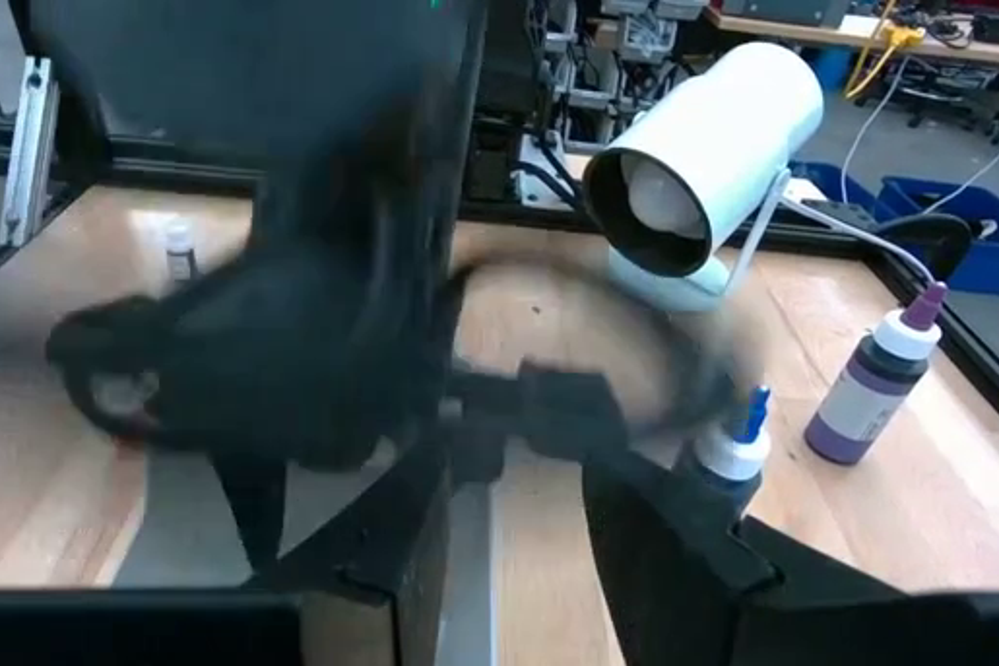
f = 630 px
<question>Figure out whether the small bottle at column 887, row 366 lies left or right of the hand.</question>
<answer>right</answer>
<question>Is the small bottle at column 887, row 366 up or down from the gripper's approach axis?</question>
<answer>down</answer>
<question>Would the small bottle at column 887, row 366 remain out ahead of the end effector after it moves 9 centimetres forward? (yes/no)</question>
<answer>yes</answer>
